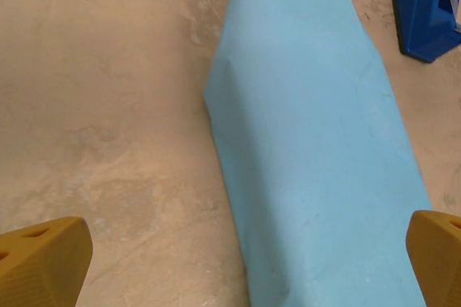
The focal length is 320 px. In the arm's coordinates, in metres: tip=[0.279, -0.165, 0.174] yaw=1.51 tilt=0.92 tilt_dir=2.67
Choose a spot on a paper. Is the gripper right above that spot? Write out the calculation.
Paper: at (319, 155)
Going straight down, the gripper lands at: (142, 229)
Offset right in the picture ~ 0.099 m
Offset up in the picture ~ 0.047 m
Picture right, in the arm's axes = (cos(yaw), sin(yaw)) = (cos(1.51), sin(1.51)) = (0.061, 0.998)
Picture up, in the arm's axes = (-sin(yaw), cos(yaw)) = (-0.998, 0.061)
Move = offset right * picture right + offset up * picture up = 0.099 * (0.061, 0.998) + 0.047 * (-0.998, 0.061) = (-0.041, 0.102) m
Target = tip + move = (0.279, -0.165) + (-0.041, 0.102) = (0.238, -0.063) m
Distance to move = sqrt((-0.041)**2 + 0.102**2) = 0.110 m
Lined up (within 0.02 m)? 0.110 >= 0.02, so no
